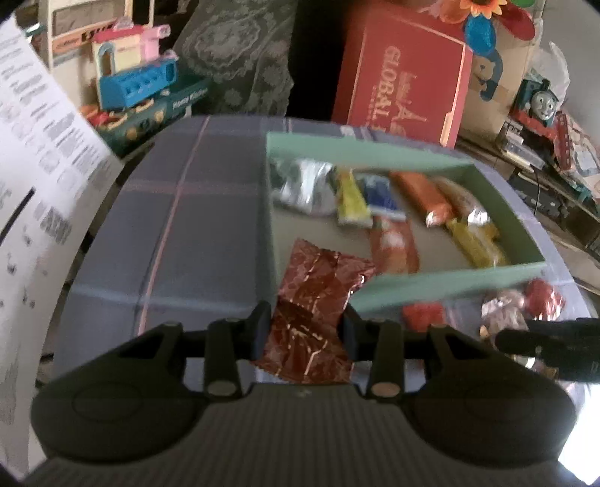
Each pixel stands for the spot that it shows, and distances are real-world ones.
How far would I have to move to get from the spot at pixel (222, 154) to the spot at pixel (96, 80) in a straight line? 50.2 cm
Need depth of the spot at pixel (175, 295) from the camera. 23.8 cm
i need the depth for the spot at pixel (96, 80) 48.0 cm
Given the spot at pixel (482, 108) and the spot at pixel (383, 379), return the one farther from the camera. the spot at pixel (482, 108)
closer to camera: the spot at pixel (498, 119) or the spot at pixel (322, 358)? the spot at pixel (322, 358)
Estimate the camera's range to the spot at pixel (222, 154). 40.5 cm
What is the true 3D distance from the spot at pixel (482, 108) to the spot at pixel (175, 295)? 89.4 cm
